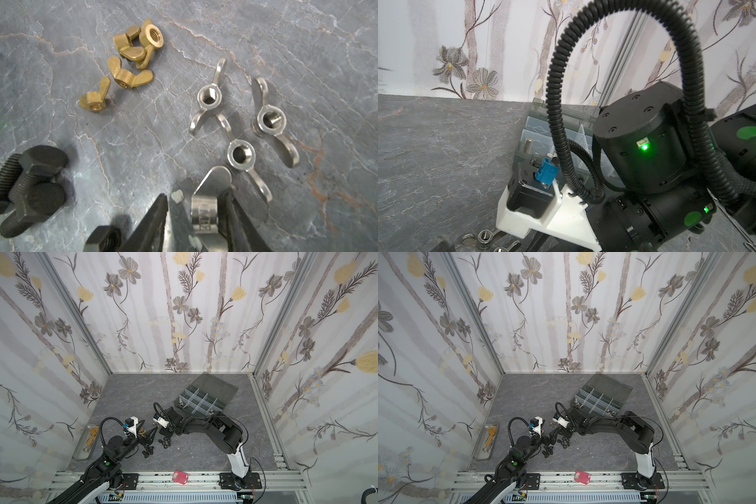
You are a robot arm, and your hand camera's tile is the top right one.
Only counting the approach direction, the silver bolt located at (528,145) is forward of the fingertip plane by 265mm.
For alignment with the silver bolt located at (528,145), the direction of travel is left.
